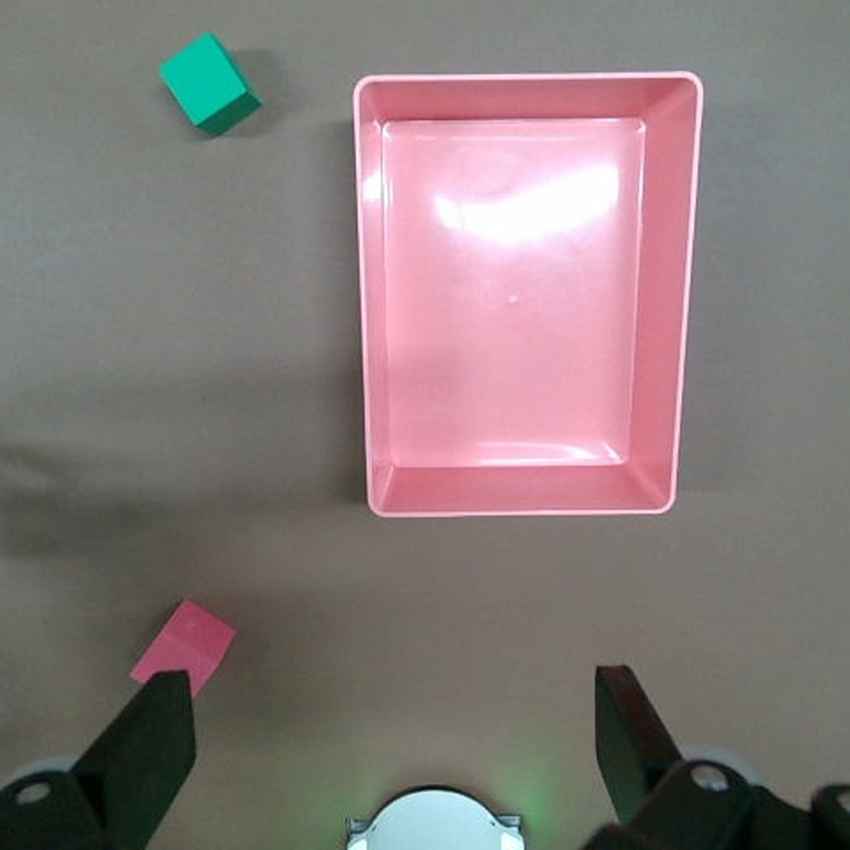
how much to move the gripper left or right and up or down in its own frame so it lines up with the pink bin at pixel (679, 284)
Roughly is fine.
The sideways and vertical offset from the gripper's axis to the pink bin at pixel (679, 284) is 19 cm to the right and 13 cm up.
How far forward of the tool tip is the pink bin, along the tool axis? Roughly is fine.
The approach-axis offset between the TCP and the pink bin is 36 cm.
